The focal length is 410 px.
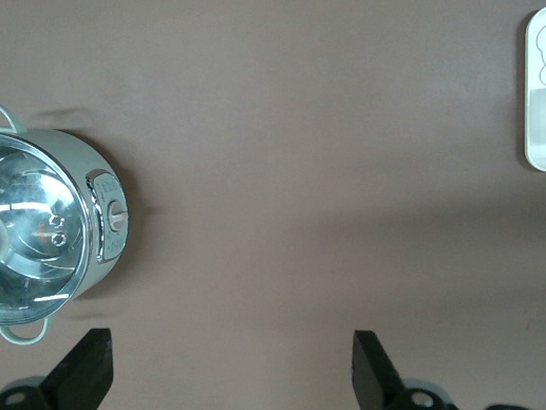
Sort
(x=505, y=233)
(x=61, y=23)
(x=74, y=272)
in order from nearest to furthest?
1. (x=74, y=272)
2. (x=61, y=23)
3. (x=505, y=233)

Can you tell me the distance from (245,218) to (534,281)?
43.9cm

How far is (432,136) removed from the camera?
23.10 inches

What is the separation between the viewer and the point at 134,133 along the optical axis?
592 mm

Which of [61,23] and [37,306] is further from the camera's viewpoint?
[61,23]

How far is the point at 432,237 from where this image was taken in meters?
0.610

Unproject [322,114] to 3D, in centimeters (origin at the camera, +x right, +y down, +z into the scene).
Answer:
(7.0, -12.9, 58.4)

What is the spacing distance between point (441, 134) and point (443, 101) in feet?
0.149

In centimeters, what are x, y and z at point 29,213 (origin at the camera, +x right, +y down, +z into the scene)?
(-32.9, 1.2, 53.6)

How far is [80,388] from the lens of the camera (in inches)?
4.94

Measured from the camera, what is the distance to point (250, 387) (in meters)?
0.654

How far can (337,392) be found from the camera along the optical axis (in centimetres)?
65.2

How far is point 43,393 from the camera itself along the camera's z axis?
115 mm

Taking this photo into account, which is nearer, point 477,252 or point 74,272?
point 74,272

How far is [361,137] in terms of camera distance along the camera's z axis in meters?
0.588

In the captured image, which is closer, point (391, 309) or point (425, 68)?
point (425, 68)

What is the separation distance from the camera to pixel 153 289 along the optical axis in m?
0.630

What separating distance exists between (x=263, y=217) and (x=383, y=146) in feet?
0.661

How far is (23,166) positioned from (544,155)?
2.339 ft

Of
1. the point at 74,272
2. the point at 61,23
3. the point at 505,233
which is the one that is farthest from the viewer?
the point at 505,233

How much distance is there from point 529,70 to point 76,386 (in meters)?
0.651

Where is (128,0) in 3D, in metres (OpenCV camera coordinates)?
(-0.204, -0.288, 0.561)

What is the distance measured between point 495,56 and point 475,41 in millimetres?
35
